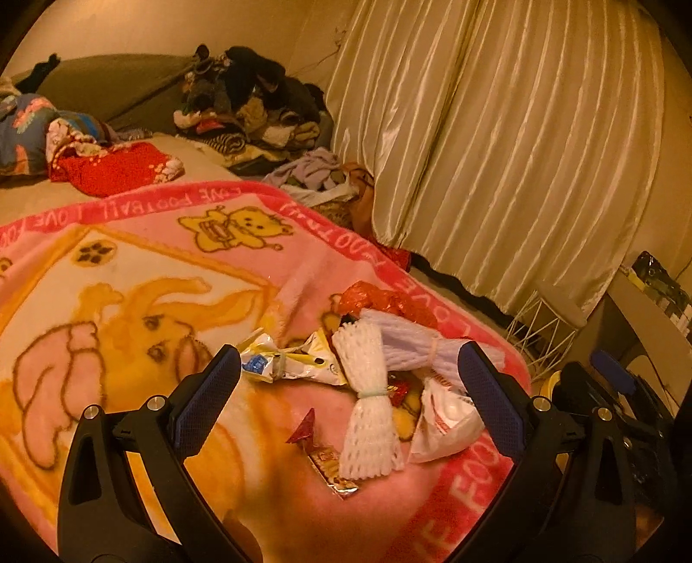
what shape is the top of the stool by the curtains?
round
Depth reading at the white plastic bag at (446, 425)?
around 0.184 m
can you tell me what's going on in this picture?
a gripper is reaching over a bed with a pink cartoon blanket, where wrappers, foam netting and a plastic bag are lying, with piled clothes and curtains behind.
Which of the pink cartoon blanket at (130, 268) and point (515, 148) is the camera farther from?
point (515, 148)
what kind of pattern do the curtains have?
vertical stripes
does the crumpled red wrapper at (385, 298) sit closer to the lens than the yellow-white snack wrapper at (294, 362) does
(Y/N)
N
